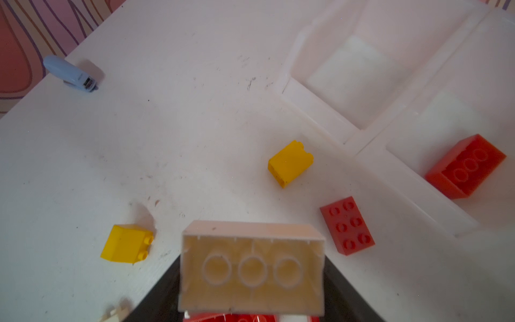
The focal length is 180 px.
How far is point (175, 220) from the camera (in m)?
0.222
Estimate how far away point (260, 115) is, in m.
0.253
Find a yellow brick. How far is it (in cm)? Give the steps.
Pixel: (290, 162)
Edge pixels: (280, 151), (300, 174)
Apparent size = √((300 - 280)² + (174 - 151)²) = 30 px
Physical size ≈ 3.2 cm
Distance from the camera = focal length · physical size / apparent size = 180 · 3.2 / 30 = 19.2 cm
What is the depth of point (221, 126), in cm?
25.3
